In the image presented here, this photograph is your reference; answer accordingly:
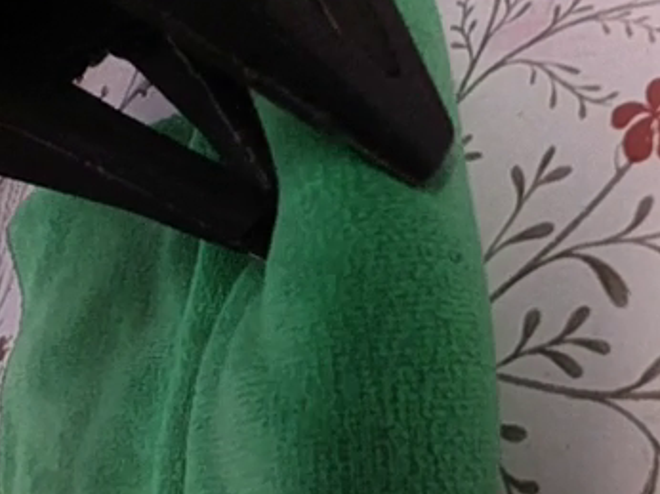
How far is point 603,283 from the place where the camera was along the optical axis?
0.106 m

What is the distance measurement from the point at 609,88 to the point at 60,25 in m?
0.104

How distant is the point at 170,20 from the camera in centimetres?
7.6

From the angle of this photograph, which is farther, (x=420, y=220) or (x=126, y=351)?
(x=126, y=351)

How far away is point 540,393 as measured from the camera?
0.107 meters

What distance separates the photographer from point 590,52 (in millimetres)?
124

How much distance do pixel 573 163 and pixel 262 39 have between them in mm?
68

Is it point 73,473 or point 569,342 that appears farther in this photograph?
point 73,473

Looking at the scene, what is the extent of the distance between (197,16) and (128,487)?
12.1 centimetres

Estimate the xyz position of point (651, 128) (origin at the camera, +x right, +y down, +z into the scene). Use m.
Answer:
(0.059, -0.023, 0.110)

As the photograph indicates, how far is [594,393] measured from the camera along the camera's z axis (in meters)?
0.101

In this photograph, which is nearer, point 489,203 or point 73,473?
point 489,203

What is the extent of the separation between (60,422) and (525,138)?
0.498 ft

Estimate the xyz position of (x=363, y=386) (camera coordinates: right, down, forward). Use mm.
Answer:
(4, 18, 81)

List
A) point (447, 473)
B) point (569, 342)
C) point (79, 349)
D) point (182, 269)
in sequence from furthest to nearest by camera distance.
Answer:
point (79, 349) > point (182, 269) > point (569, 342) > point (447, 473)

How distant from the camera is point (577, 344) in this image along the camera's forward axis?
0.106 m

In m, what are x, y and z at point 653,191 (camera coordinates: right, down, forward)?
(0.057, -0.011, 0.106)

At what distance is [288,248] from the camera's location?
93 millimetres

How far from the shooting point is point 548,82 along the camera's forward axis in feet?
0.419

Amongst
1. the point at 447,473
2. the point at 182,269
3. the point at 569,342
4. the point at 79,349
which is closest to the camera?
the point at 447,473

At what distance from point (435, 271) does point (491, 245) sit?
3.9 centimetres

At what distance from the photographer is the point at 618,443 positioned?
0.312ft

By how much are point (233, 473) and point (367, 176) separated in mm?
47
